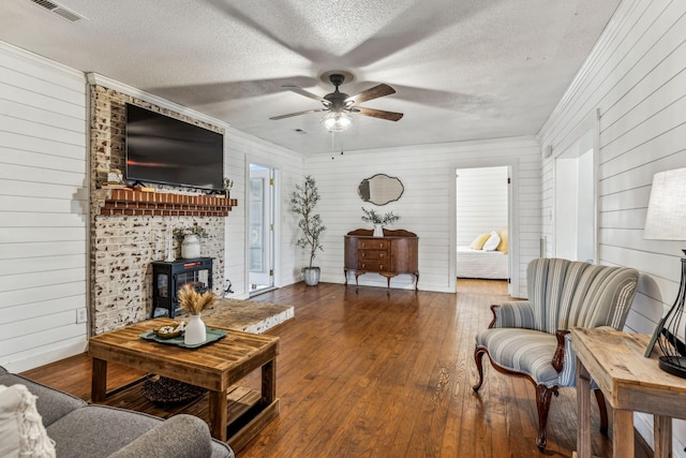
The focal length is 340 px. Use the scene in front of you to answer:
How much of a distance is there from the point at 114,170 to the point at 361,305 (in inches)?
135

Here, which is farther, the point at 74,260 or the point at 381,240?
the point at 381,240

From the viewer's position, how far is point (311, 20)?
2.31m

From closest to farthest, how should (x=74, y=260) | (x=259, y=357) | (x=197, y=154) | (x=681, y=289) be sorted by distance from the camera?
(x=681, y=289), (x=259, y=357), (x=74, y=260), (x=197, y=154)

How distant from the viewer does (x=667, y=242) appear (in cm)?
171

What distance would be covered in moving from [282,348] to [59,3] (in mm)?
3054

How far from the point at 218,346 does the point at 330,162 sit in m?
5.02

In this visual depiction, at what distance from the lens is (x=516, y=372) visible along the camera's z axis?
210cm

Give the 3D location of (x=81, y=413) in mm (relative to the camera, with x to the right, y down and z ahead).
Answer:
(-1076, 760, 1396)

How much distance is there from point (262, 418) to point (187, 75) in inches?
118

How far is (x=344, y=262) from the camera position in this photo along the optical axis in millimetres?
6277

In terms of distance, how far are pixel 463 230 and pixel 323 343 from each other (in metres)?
5.94

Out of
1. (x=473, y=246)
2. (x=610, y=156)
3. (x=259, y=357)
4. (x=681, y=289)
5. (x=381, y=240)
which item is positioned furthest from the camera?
(x=473, y=246)

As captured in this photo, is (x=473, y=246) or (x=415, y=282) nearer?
(x=415, y=282)

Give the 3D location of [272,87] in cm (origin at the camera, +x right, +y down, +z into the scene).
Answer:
(-71, -143, 342)

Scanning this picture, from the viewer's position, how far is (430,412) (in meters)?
2.18

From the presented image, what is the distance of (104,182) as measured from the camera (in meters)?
3.21

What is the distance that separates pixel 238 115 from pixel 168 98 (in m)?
0.82

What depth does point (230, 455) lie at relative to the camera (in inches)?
48.4

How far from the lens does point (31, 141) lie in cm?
281

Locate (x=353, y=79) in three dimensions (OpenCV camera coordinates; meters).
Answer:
(0.10, -1.42, 3.23)

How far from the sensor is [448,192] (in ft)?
18.9

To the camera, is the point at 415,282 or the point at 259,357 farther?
the point at 415,282
